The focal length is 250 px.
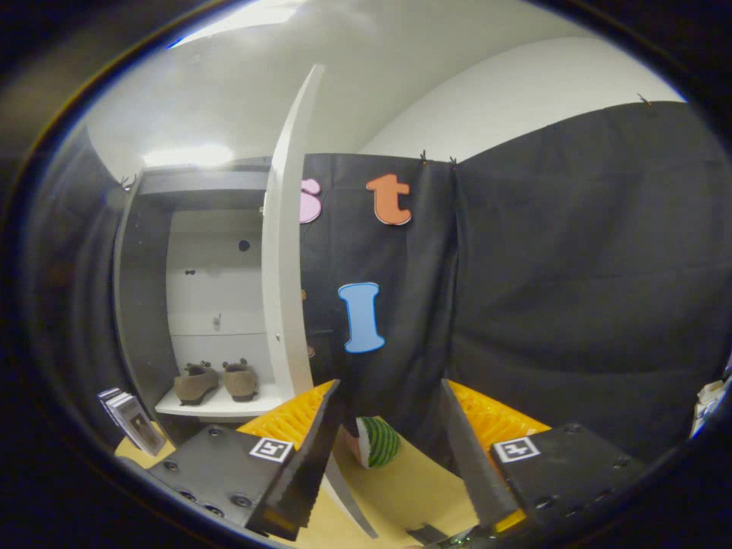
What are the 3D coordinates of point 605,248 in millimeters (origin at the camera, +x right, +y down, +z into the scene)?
(701, -104, 482)

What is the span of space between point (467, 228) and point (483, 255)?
0.18m

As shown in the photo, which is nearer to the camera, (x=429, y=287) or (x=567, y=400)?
(x=567, y=400)

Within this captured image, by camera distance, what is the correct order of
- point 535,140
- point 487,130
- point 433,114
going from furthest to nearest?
point 433,114 → point 487,130 → point 535,140

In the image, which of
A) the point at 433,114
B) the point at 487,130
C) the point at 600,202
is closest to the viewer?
the point at 600,202

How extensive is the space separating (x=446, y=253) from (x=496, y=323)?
1.339ft

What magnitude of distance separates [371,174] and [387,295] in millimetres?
624

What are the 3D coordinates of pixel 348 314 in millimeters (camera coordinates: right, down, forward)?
(-69, 177, 958)

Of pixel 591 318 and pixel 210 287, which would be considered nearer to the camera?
pixel 591 318

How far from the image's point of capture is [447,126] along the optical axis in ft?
4.23

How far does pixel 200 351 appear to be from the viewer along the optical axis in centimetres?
62.2

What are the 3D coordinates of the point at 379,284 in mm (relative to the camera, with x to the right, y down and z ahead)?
(52, 43, 998)

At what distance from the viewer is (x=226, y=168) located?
50.1cm

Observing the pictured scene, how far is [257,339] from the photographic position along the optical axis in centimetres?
71.2

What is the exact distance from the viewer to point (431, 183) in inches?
42.97

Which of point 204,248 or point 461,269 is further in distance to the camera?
point 461,269

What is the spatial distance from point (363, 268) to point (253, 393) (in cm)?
66.3

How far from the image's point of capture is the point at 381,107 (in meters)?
1.80

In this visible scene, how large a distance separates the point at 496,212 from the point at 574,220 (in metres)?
0.34

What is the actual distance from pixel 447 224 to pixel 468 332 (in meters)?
0.55

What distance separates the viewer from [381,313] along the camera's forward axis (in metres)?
0.98

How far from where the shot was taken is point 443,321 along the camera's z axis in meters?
1.01

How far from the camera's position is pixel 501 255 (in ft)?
2.79
